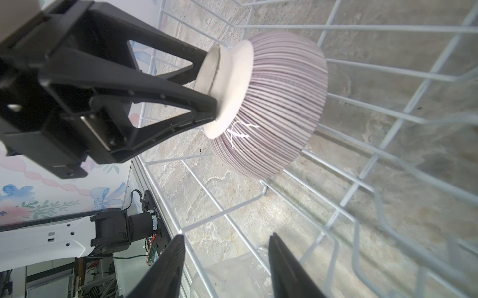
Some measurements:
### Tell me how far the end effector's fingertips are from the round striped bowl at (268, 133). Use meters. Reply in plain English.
The round striped bowl is 0.064m away.

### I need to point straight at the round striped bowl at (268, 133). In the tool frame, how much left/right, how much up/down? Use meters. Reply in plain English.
The gripper should go 0.025m right and 0.051m up.

